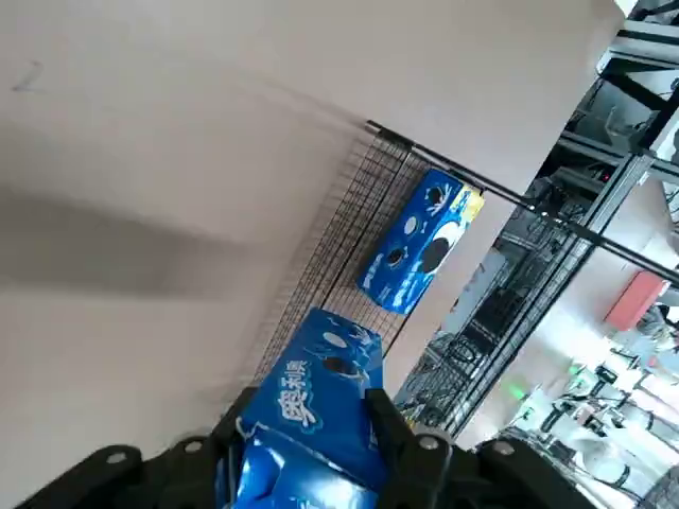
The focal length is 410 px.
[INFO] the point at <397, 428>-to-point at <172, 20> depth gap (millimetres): 147
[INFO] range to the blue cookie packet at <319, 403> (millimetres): 132
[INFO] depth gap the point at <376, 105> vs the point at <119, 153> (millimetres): 119
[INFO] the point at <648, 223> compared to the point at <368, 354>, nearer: point at <368, 354>
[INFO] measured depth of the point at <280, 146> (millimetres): 359
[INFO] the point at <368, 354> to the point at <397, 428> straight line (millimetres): 70
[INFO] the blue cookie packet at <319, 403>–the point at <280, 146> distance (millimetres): 273
